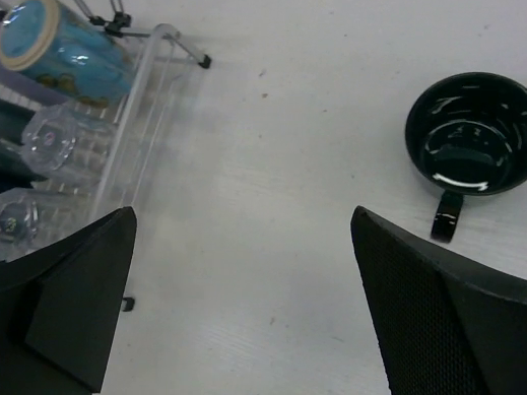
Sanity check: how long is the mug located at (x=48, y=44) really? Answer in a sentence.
Tip to tip, the mug located at (x=48, y=44) measures about 14.0 cm.
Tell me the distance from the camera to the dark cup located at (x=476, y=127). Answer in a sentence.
The dark cup located at (x=476, y=127) lies at roughly 31.9 cm from the camera.
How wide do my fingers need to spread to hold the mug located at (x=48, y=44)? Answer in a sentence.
In reality, the mug located at (x=48, y=44) is 7.6 cm wide.
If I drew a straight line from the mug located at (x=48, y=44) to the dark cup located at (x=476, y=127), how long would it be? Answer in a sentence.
The distance from the mug located at (x=48, y=44) to the dark cup located at (x=476, y=127) is 38.0 cm.
